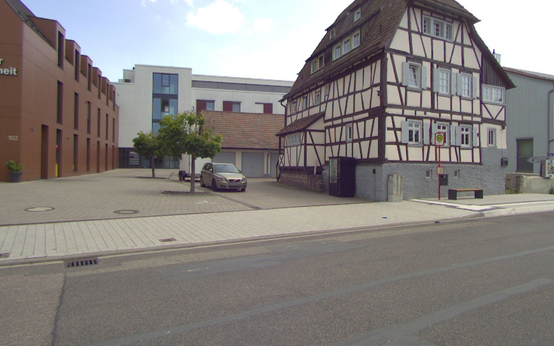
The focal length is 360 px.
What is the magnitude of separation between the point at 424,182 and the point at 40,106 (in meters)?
20.6

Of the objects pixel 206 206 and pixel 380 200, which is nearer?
pixel 206 206

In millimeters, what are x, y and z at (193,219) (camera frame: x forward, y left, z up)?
(9445, 2214, -1187)

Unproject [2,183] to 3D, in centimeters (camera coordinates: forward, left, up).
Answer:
(1291, 1022, -39)

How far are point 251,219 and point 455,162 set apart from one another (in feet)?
44.2

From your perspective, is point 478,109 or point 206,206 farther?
point 478,109

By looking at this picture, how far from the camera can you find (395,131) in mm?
16463

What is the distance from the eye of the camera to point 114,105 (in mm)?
41376

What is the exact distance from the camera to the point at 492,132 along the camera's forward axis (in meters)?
20.3

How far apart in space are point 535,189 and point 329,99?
1361 cm

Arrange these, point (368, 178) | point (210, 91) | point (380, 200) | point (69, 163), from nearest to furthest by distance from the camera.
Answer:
point (380, 200) → point (368, 178) → point (69, 163) → point (210, 91)

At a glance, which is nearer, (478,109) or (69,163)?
(478,109)

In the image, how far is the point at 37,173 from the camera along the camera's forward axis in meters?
18.6

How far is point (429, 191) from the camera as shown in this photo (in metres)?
17.9

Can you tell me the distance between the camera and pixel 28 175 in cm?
1648

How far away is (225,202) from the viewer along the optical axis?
41.5 ft

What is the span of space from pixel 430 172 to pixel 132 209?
1394 cm

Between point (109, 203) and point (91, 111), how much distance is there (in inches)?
878

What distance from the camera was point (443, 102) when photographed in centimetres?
1802

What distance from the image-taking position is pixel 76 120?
84.0ft

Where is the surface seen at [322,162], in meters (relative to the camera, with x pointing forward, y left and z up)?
(20.98, -2.65, 0.60)

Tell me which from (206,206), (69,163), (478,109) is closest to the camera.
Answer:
(206,206)

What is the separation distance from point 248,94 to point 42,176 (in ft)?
105
